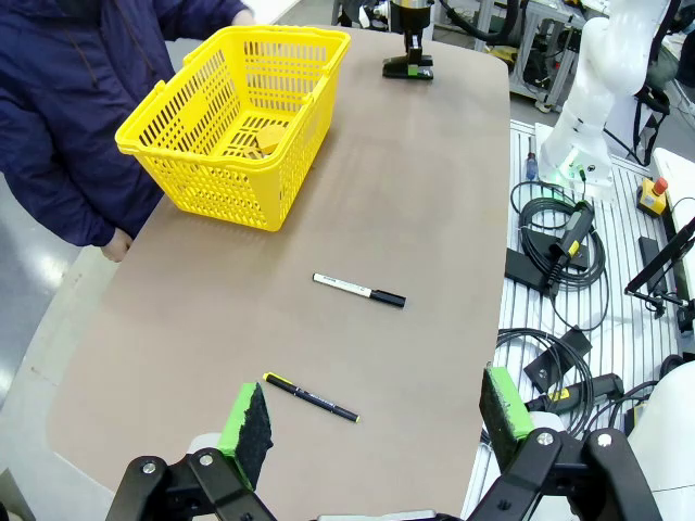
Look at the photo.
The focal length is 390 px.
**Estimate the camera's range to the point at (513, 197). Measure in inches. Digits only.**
33.3

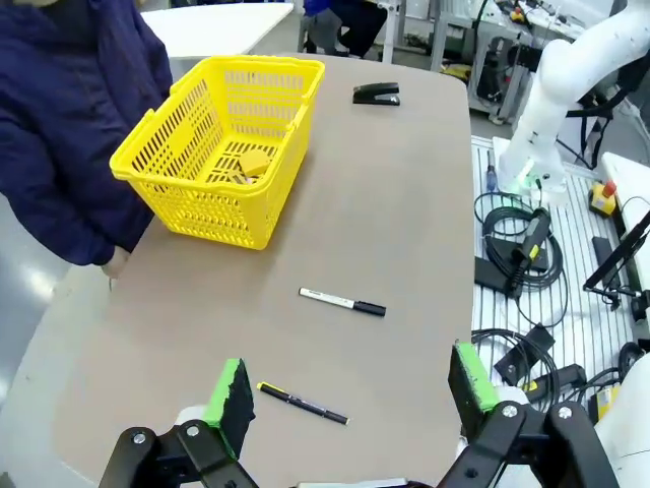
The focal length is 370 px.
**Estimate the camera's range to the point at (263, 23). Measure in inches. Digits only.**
49.1

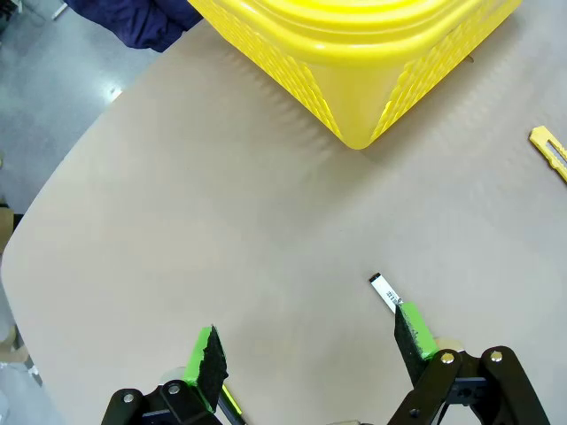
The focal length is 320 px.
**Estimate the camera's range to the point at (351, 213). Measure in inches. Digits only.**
9.6

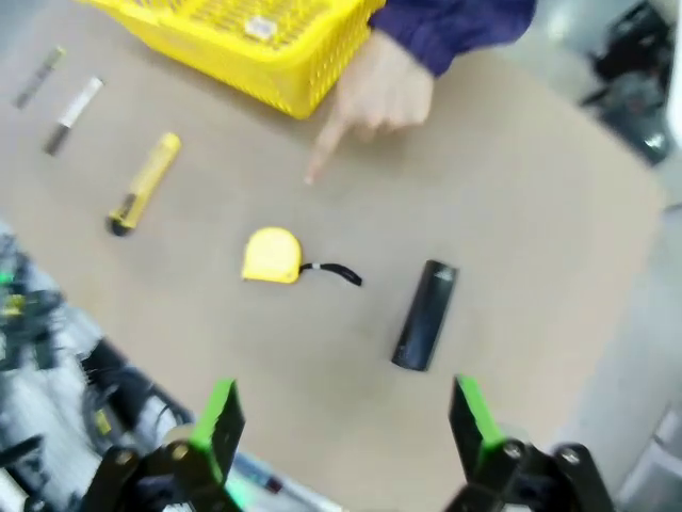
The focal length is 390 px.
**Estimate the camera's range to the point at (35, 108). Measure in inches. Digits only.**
18.1

